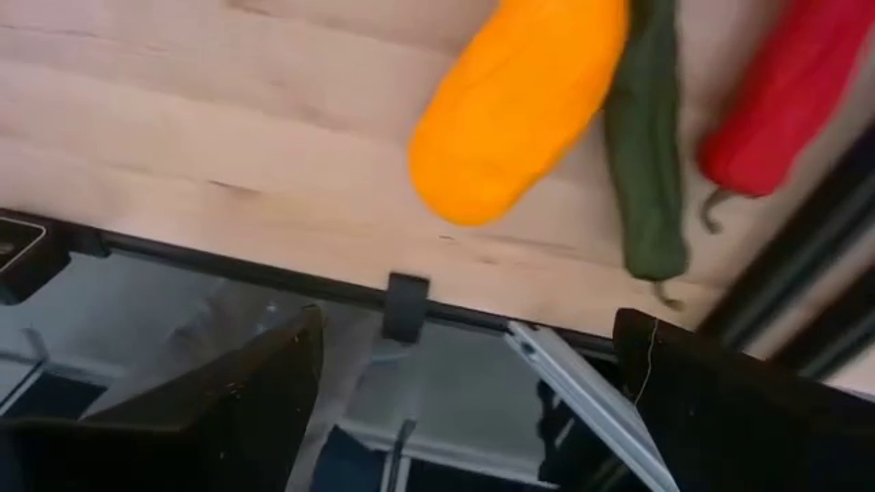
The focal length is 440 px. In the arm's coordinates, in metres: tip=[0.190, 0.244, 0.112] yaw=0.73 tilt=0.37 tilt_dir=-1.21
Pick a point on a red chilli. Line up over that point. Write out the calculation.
Red chilli: pixel (785, 94)
Spot straight below the gripper: (491, 173)
Error right in the picture ≈ 0.101 m
Error up in the picture ≈ 0.025 m
Picture right, in the arm's axes = (cos(yaw), sin(yaw)) = (cos(0.73), sin(0.73)) = (0.745, 0.667)
Picture up, in the arm's axes = (-sin(yaw), cos(yaw)) = (-0.667, 0.745)
Move = error right * picture right + error up * picture up = 0.101 * (0.745, 0.667) + 0.025 * (-0.667, 0.745) = (0.059, 0.086) m
New position = tip + move = (0.190, 0.244) + (0.059, 0.086) = (0.249, 0.330) m
Distance to move = sqrt(0.059^2 + 0.086^2) = 0.104 m
Lined up already (within 0.02 m)? 0.104 >= 0.02, so no
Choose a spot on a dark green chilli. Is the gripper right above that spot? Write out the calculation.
Dark green chilli: pixel (650, 151)
Spot straight below the gripper: (491, 173)
Error right in the picture ≈ 0.062 m
Error up in the picture ≈ 0.001 m
Picture right, in the arm's axes = (cos(yaw), sin(yaw)) = (cos(0.73), sin(0.73)) = (0.745, 0.667)
Picture up, in the arm's axes = (-sin(yaw), cos(yaw)) = (-0.667, 0.745)
Move = error right * picture right + error up * picture up = 0.062 * (0.745, 0.667) + 0.001 * (-0.667, 0.745) = (0.046, 0.042) m
New position = tip + move = (0.190, 0.244) + (0.046, 0.042) = (0.236, 0.286) m
Distance to move = sqrt(0.046^2 + 0.042^2) = 0.062 m
Lined up (within 0.02 m)? 0.062 >= 0.02, so no
